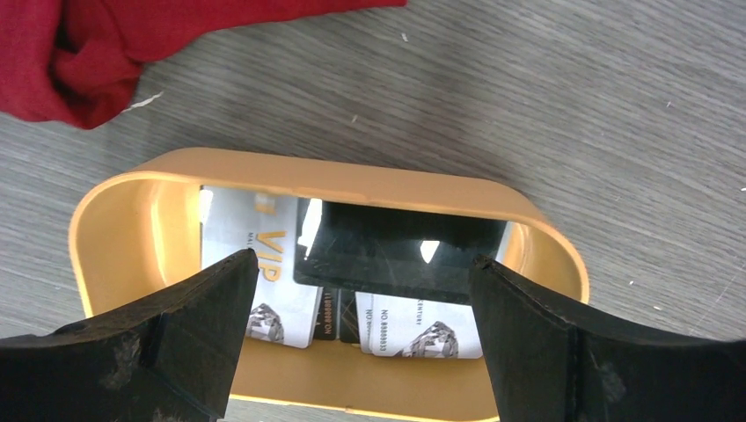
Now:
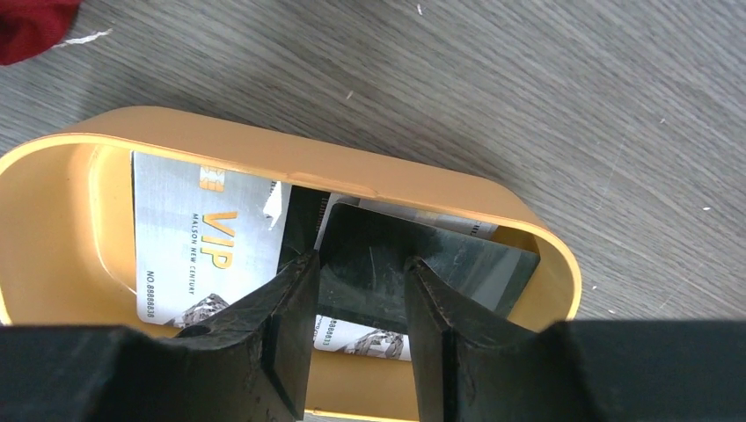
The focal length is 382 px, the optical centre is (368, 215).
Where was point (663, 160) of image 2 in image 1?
[679, 143]
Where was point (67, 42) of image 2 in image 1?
[132, 106]
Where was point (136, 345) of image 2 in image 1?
on the gripper
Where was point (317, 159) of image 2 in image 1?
[324, 176]
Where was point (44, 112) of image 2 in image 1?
[119, 162]
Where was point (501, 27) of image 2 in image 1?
[482, 40]
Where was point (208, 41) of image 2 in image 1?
[234, 90]
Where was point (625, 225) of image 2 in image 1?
[652, 214]
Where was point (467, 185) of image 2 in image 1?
[467, 187]
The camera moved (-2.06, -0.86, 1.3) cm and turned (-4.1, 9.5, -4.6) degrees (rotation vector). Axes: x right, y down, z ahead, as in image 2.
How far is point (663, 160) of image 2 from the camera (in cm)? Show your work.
Match in image 1: (679, 143)
Lens distortion: small
Corrected for the turn = (679, 143) rotated by (4.1, -9.5, 4.6) degrees = (594, 144)
Parallax in x = 594 − 663 = -69 px
Pixels from centre = 594 − 368 = 226 px
Depth = (focal length × move right − pixels from centre × move ahead) ÷ parallax = (382 × (-2.06) − 226 × 1.3) ÷ (-69) = (-786.92 − 293.8) ÷ (-69) = -1080.72 ÷ (-69) = 15.7 cm
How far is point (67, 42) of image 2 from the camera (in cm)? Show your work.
Match in image 1: (132, 106)
Lens distortion: small
Corrected for the turn = (132, 106) rotated by (4.1, -9.5, 4.6) degrees = (38, 35)
Parallax in x = 38 − 67 = -29 px
Pixels from centre = 38 − 368 = -330 px
Depth = (focal length × move right − pixels from centre × move ahead) ÷ parallax = (382 × (-2.06) − (-330) × 1.3) ÷ (-29) = (-786.92 − (-429)) ÷ (-29) = -357.92 ÷ (-29) = 12.3 cm
